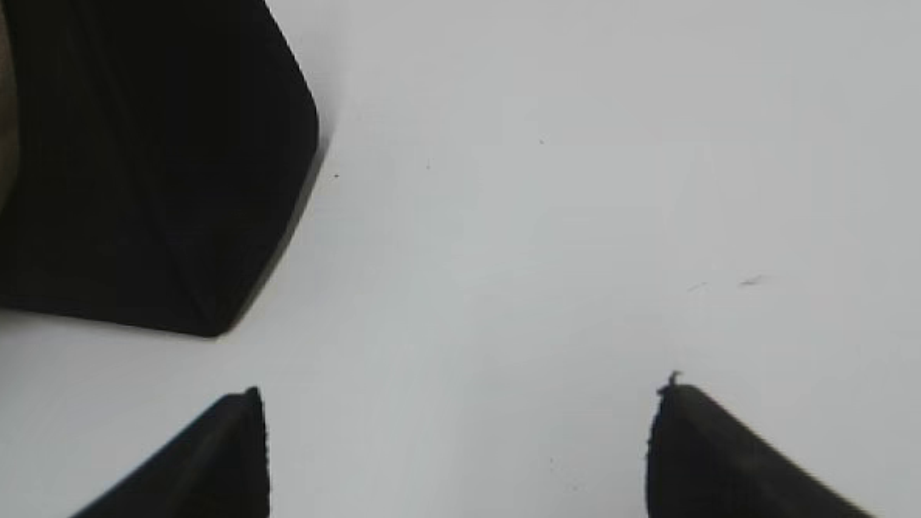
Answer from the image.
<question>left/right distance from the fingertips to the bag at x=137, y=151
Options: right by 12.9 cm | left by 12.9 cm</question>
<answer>left by 12.9 cm</answer>
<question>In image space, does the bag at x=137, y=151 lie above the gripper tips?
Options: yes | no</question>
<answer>yes</answer>
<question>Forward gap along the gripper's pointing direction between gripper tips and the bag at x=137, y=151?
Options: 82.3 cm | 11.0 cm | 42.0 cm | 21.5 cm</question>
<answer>21.5 cm</answer>
